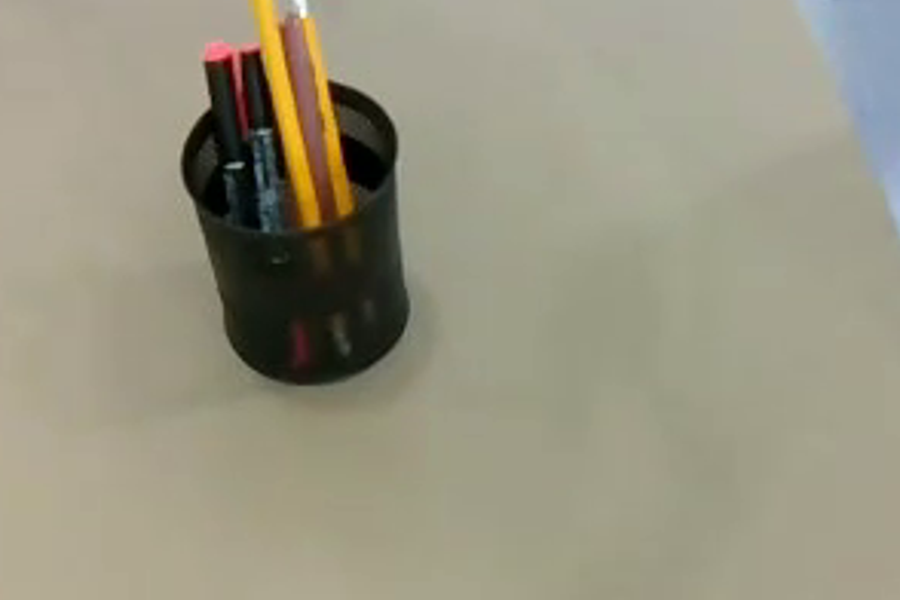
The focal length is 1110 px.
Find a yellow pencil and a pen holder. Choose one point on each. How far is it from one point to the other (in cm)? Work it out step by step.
Yellow pencil: at (286, 123), depth ~ 41.2 cm
Pen holder: at (313, 298), depth ~ 42.2 cm
Gap across the image ~ 6.7 cm
Depth gap = 42.2 - 41.2 = 1.0 cm
Total distance = sqrt(gap across the image**2 + depth gap**2) = sqrt(6.7**2 + 1.0**2) = 6.8 cm
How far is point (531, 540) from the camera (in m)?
0.428
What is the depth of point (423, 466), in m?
0.444
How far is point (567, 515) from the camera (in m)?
0.434
